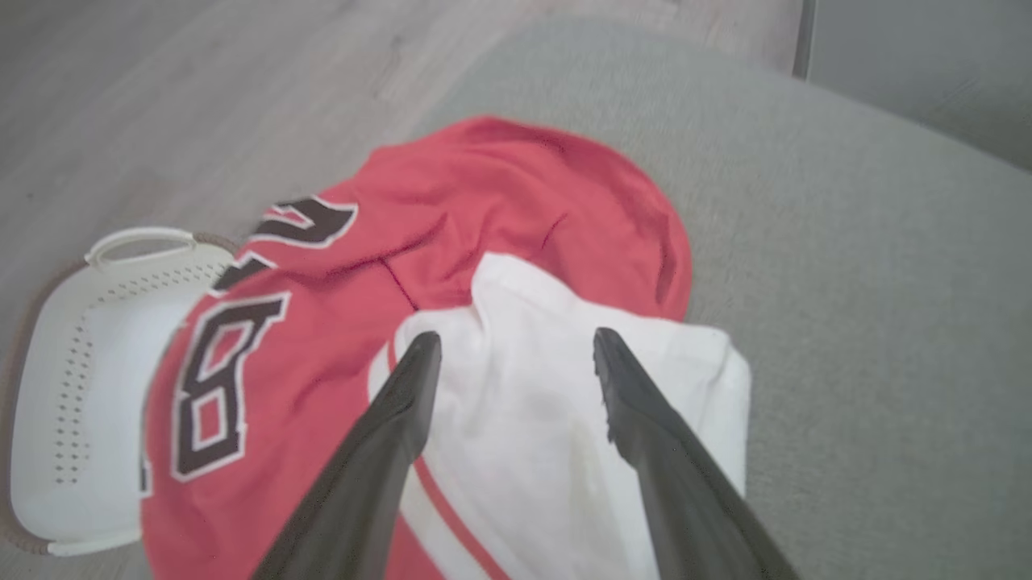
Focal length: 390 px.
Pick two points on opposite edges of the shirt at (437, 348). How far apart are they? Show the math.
Physical span ~ 20.4 cm
Edge pixels: (168, 348), (733, 348)
Span in the image = 733 - 168 = 565 px
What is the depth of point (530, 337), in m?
0.141
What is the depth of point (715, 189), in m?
0.208
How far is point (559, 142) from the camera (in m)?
0.207
